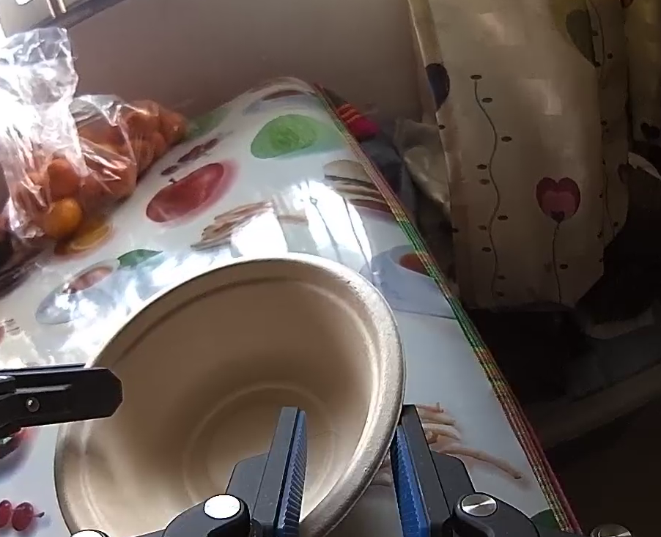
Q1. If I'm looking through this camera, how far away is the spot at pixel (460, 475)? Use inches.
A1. 3 in

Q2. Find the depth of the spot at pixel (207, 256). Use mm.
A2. 305 mm

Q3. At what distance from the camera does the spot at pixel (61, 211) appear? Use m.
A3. 0.39 m

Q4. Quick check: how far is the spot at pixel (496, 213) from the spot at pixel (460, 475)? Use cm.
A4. 35 cm

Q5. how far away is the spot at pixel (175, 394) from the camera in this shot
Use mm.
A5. 180 mm

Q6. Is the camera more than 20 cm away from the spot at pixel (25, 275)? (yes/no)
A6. yes

